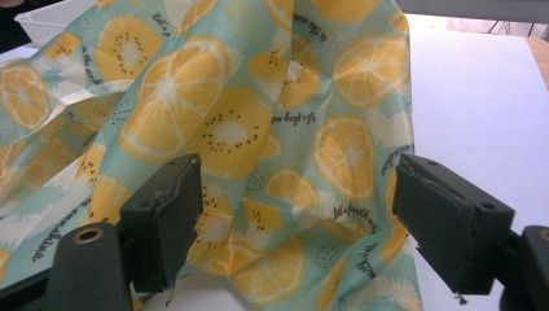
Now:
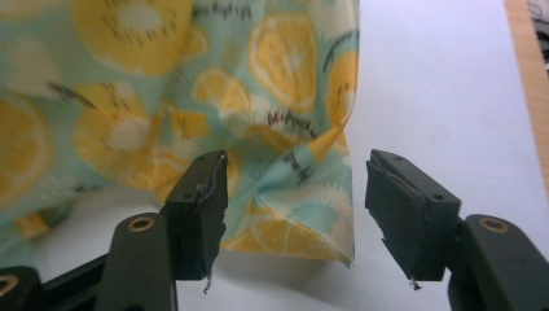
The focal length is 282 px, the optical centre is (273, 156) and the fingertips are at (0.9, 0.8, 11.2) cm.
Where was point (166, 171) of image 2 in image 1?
[241, 259]
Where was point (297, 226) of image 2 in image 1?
out of view
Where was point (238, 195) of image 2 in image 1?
[307, 287]
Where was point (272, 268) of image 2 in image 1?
out of view
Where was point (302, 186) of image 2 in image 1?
[369, 282]
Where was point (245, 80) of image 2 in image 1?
[312, 178]
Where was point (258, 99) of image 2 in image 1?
[324, 194]
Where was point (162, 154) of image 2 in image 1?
[237, 242]
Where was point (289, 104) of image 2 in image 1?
[349, 195]
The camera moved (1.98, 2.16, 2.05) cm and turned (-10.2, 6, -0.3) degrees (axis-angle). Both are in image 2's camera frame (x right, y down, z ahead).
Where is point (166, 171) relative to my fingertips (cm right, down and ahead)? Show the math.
Match in image 1: (241, 259)
Lens distortion: small
Corrected for the turn = (241, 259) rotated by (10.2, -6, 0.3) degrees = (212, 206)
Shift in x = 212 - 166 = 46 px
Pixels from centre = 212 - 273 = -61 px
Depth = (focal length · move right - pixels from centre · move ahead) / shift = (282 · 1.98 - (-61) · 2.05) / 46 = (558.36 - (-125.05)) / 46 = 683.41 / 46 = 14.9 cm
Right of the camera = (x - centre x) · depth / focal length = (166 - 273) · 14.9 / 282 = -5.7 cm
Down from the camera = (y - centre y) · depth / focal length = (171 - 156) · 14.9 / 282 = 0.8 cm
Offset = (right, down, depth) - fingertips = (-5.7, 0.8, 14.9) - (0.9, 0.8, 11.2) = (-6.6, 0.0, 3.7) cm
Would the fingertips close on that exact spot? no
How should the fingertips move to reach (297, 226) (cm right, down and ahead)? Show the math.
Match in image 1: out of view, so can't triangulate
Depth by eye ≈ 11.9 cm
Right of the camera = (x - centre x) · depth / focal length = (297 - 273) · 11.9 / 282 = 1.0 cm
Down from the camera = (y - centre y) · depth / focal length = (226 - 156) · 11.9 / 282 = 3.0 cm
Offset = (right, down, depth) - fingertips = (1.0, 3.0, 11.9) - (0.9, 0.8, 11.2) = (0.1, 2.2, 0.7) cm
Would the fingertips close on that exact spot? no
